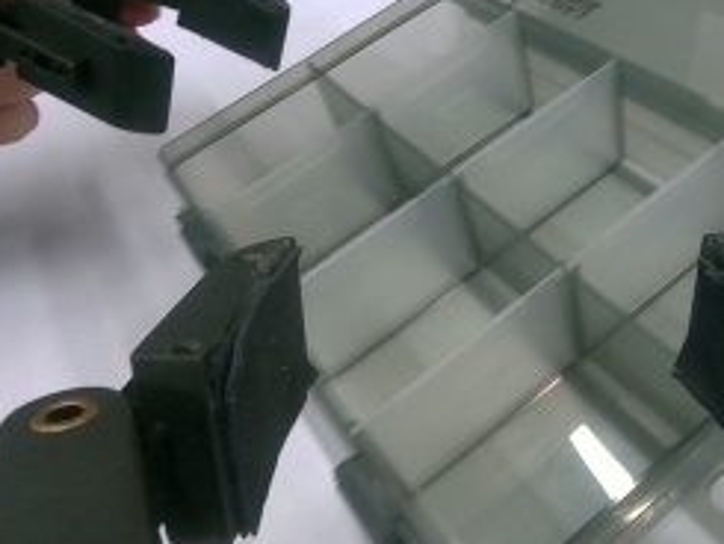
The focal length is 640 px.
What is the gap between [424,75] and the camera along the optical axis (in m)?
0.223

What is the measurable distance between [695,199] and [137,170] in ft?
0.843

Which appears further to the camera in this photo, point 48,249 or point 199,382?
point 48,249

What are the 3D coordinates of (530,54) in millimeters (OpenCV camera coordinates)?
(61, -79, 230)

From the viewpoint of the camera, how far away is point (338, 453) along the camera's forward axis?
0.617 ft

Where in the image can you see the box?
(521, 282)

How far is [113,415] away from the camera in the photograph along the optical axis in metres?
0.069

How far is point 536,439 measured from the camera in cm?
16.8

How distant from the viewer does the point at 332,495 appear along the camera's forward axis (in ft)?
0.592

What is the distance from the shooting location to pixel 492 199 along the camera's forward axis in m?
0.194

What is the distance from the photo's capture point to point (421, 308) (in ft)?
0.679

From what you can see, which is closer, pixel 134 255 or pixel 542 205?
pixel 542 205

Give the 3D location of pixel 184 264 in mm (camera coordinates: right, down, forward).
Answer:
(-69, -3, 268)

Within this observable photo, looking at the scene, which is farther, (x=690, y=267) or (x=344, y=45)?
(x=344, y=45)

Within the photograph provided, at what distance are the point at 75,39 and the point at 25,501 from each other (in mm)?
142

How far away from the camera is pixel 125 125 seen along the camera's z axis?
0.180 metres

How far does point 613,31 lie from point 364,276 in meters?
0.167

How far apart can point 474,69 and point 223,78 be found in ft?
0.567
